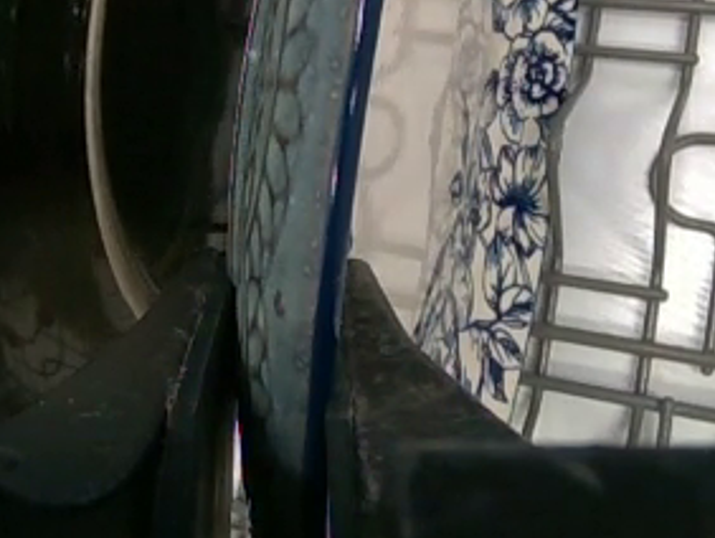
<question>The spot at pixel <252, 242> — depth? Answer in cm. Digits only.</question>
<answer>11.3</answer>
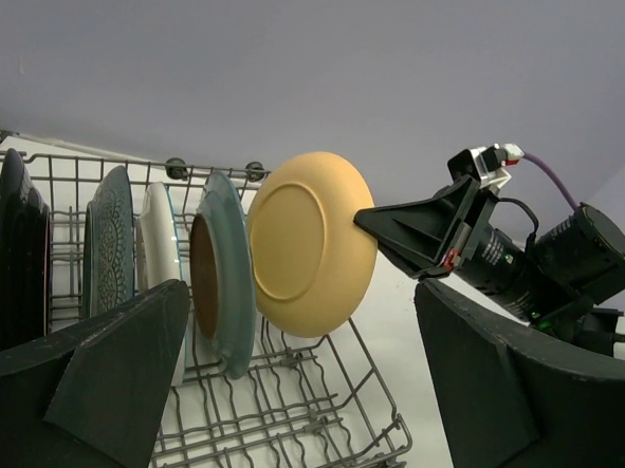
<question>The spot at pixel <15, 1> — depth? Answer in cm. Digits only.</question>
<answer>56.4</answer>
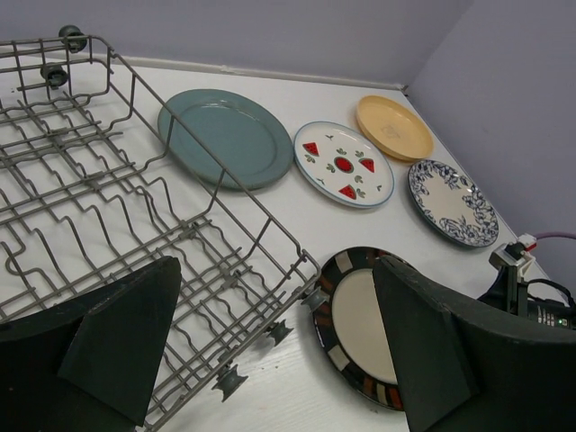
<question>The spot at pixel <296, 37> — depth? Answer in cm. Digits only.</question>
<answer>72.4</answer>
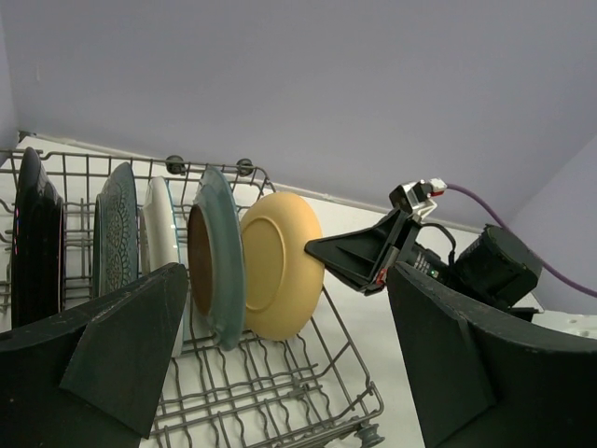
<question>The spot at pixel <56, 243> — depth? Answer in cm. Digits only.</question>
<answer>30.7</answer>
